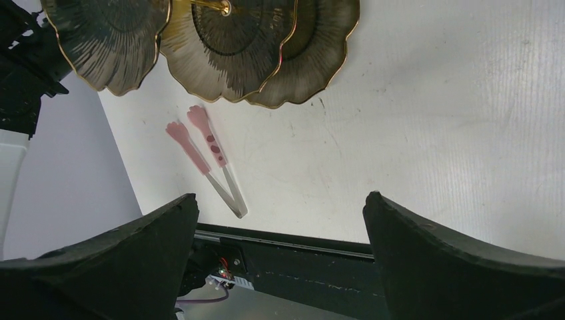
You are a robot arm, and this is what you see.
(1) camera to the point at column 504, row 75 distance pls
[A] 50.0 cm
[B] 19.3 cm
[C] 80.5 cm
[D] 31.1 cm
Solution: [D] 31.1 cm
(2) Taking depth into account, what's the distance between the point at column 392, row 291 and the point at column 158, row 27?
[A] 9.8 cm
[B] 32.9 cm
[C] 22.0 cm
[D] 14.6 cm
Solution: [C] 22.0 cm
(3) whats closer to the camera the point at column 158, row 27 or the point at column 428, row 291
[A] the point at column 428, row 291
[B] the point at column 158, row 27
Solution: [A] the point at column 428, row 291
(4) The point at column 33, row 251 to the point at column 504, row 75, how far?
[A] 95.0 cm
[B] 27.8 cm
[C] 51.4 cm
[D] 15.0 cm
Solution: [A] 95.0 cm
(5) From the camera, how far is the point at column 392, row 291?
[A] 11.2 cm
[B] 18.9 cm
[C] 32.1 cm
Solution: [A] 11.2 cm
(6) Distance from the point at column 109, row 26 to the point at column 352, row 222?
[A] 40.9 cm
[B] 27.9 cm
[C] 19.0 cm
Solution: [A] 40.9 cm
